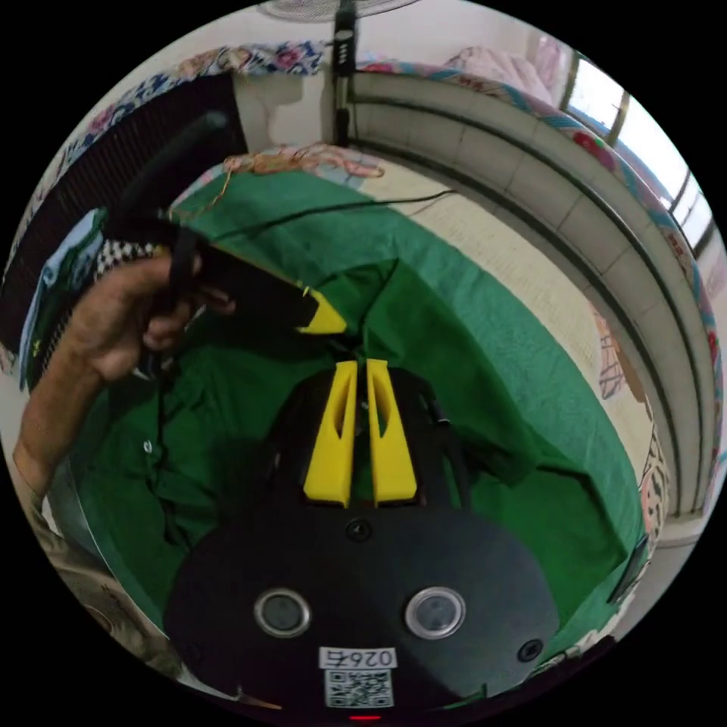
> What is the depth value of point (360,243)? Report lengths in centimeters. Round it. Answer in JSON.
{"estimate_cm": 29}
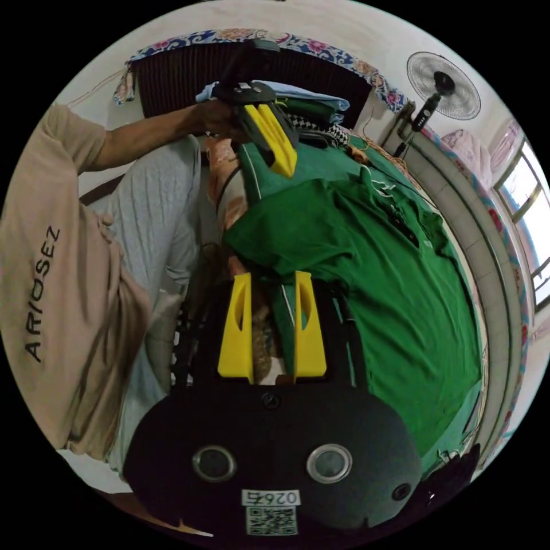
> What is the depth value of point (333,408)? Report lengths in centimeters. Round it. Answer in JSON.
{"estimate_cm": 4}
